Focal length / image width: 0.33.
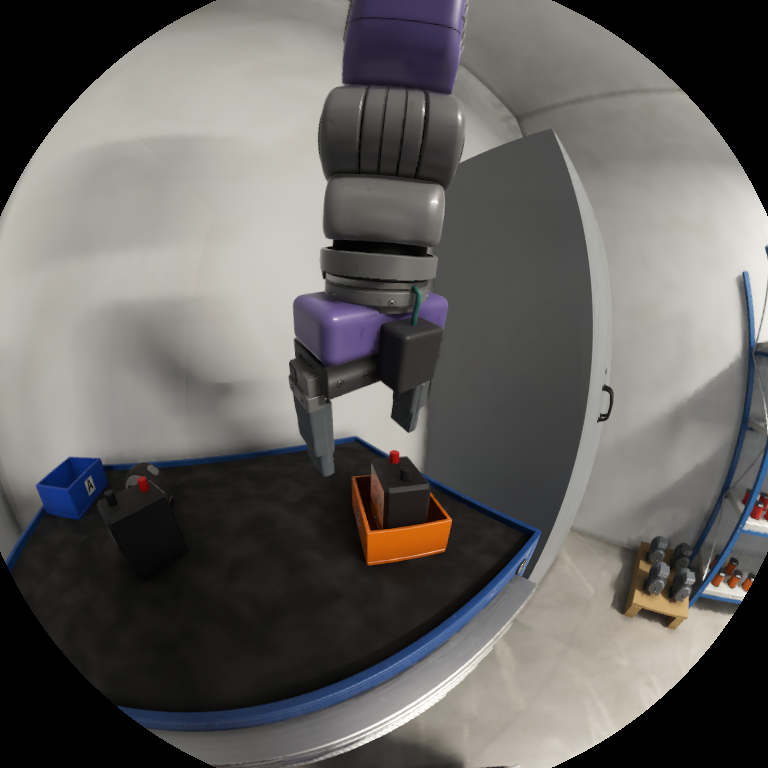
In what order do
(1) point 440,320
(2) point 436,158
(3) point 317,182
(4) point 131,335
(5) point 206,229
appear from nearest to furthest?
1. (2) point 436,158
2. (1) point 440,320
3. (4) point 131,335
4. (5) point 206,229
5. (3) point 317,182

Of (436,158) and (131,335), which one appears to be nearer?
(436,158)

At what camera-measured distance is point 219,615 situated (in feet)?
0.387

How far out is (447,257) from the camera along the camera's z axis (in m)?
0.656

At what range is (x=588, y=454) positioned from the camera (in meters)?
0.607

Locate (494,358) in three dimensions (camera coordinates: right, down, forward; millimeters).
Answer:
(267, -62, 570)

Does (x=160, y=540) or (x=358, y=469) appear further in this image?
(x=358, y=469)

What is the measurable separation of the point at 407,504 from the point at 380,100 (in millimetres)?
310

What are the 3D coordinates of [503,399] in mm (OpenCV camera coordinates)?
(285, 37, 555)

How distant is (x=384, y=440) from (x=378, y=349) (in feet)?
1.883

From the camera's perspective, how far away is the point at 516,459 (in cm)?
52.6

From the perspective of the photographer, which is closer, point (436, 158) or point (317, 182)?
point (436, 158)

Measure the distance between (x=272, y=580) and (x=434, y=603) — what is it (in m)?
0.157

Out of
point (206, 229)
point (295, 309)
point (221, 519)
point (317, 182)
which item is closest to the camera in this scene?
point (295, 309)

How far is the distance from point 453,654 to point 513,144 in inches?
38.44

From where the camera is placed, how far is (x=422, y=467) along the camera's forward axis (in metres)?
0.799

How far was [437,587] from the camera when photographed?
0.611 ft

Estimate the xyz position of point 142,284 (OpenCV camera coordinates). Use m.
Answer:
(-0.457, -0.188, 0.294)

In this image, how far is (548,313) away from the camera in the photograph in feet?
1.462

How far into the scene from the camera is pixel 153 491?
16.5 centimetres

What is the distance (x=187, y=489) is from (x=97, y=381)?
294mm

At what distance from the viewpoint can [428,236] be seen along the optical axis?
4.16 inches

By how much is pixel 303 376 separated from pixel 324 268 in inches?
2.41
